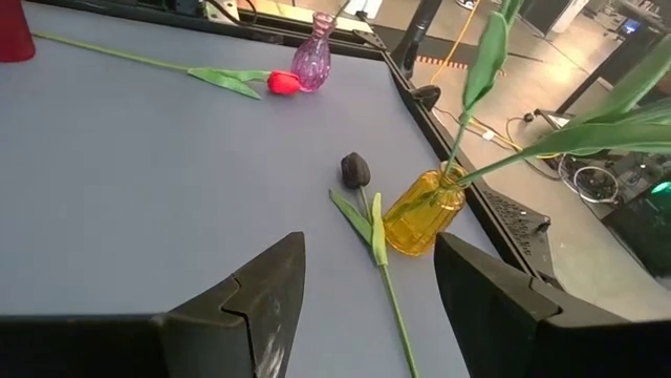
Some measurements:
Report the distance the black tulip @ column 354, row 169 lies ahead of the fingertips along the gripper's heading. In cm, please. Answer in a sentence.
The gripper's remaining advance to be level with the black tulip @ column 354, row 169 is 30.7 cm.
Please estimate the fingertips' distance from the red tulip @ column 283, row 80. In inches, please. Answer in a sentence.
Distance from the claw tips to the red tulip @ column 283, row 80 is estimated at 17.4 in.
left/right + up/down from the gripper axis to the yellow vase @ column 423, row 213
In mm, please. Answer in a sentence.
Aligning the claw with the yellow vase @ column 423, row 213 in the end effector's frame takes 77 mm to the right and 95 mm down.
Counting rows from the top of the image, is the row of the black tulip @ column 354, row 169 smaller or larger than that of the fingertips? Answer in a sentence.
The row number is smaller for the black tulip @ column 354, row 169.
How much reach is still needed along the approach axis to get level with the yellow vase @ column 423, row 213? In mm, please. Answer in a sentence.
Along the gripper's pointing direction, the yellow vase @ column 423, row 213 lies ahead of the fingertips by 237 mm.
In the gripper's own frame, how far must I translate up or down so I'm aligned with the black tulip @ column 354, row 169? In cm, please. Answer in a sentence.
In the tool frame, the vertical correction needed to align with the black tulip @ column 354, row 169 is 6.8 cm down.
